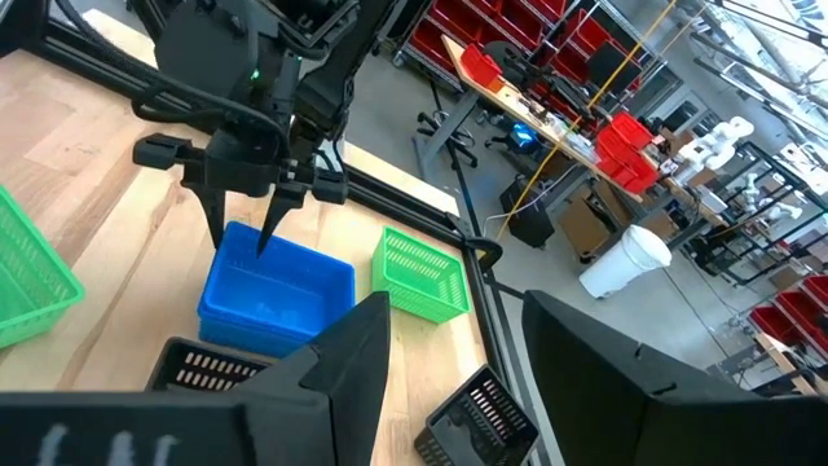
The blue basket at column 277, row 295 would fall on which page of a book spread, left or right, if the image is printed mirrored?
right
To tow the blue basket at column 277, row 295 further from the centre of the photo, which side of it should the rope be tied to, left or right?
left
